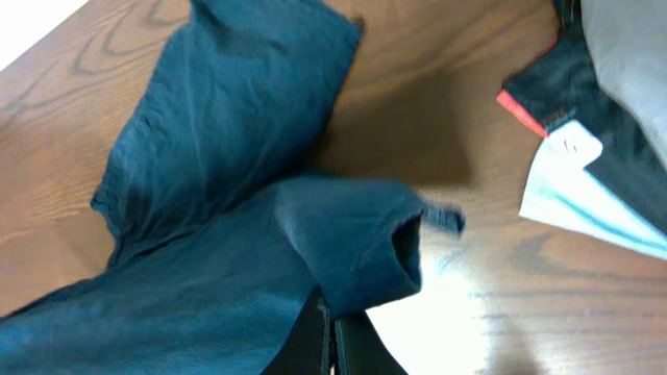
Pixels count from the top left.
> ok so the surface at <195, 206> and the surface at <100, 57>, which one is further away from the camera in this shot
surface at <100, 57>
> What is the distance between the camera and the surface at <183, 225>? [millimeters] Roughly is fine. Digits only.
482
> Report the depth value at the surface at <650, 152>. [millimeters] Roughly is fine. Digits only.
263
